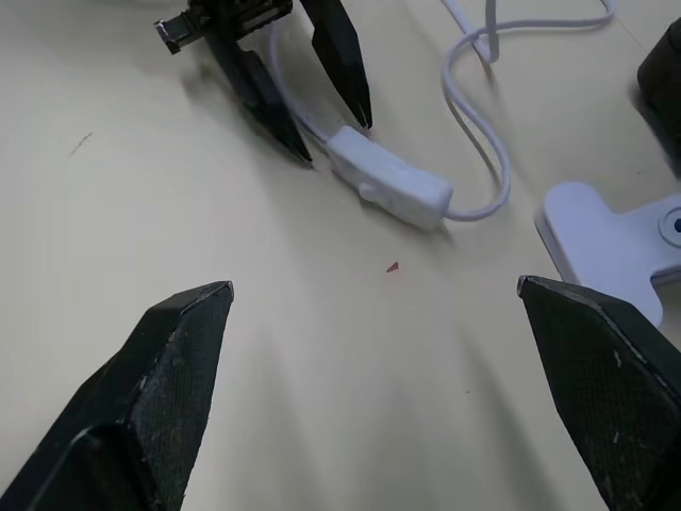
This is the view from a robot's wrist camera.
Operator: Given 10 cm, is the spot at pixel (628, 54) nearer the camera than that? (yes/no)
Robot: no
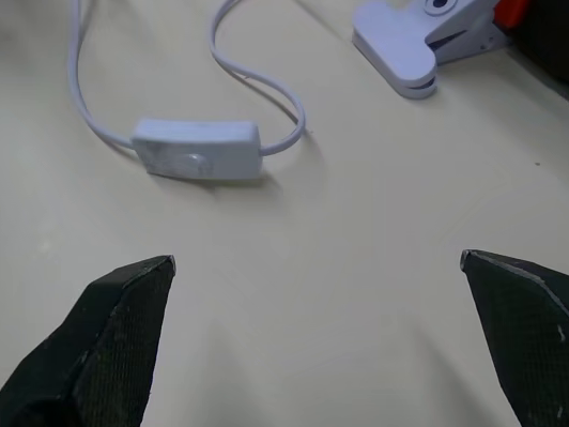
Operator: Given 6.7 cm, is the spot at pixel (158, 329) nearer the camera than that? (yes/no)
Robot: no
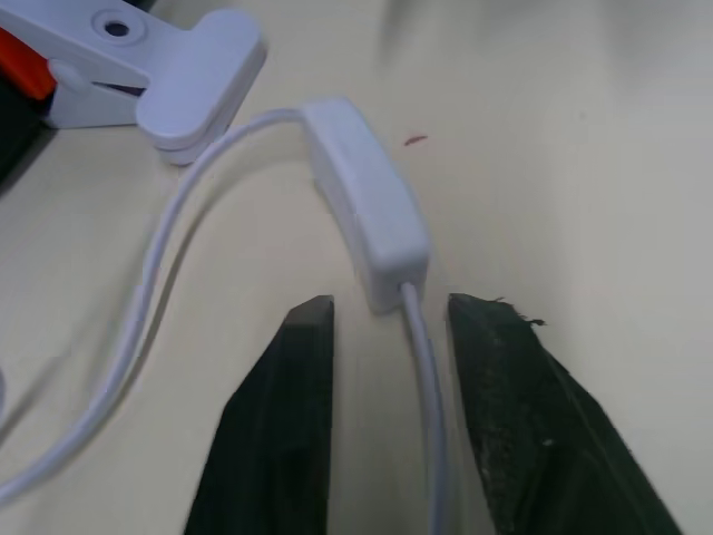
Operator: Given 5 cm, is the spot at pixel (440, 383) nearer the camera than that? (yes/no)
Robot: no
